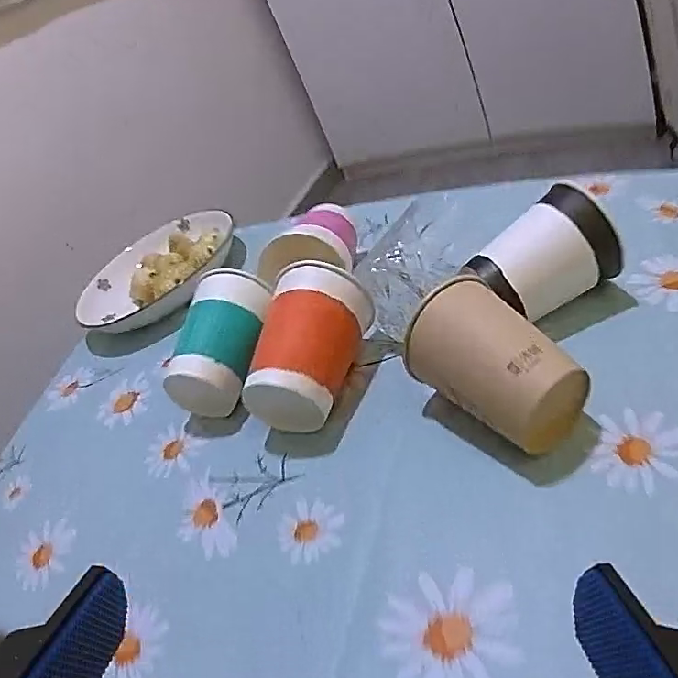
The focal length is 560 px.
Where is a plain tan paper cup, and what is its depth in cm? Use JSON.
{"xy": [467, 345], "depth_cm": 27.9}
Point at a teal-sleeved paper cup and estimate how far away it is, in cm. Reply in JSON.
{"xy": [207, 370], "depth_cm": 36.8}
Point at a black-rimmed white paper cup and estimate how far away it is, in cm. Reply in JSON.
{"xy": [563, 246], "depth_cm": 31.1}
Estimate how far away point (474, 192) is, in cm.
50.3
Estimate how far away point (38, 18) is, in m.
0.713
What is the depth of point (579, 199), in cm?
31.0
